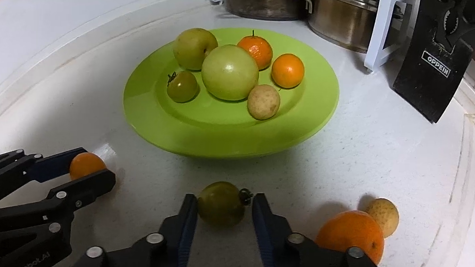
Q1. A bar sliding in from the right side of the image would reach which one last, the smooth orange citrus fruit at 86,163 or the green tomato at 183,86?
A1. the smooth orange citrus fruit

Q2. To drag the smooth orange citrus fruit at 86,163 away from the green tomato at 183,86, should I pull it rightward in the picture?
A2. no

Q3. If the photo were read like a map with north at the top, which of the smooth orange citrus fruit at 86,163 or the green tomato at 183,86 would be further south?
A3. the smooth orange citrus fruit

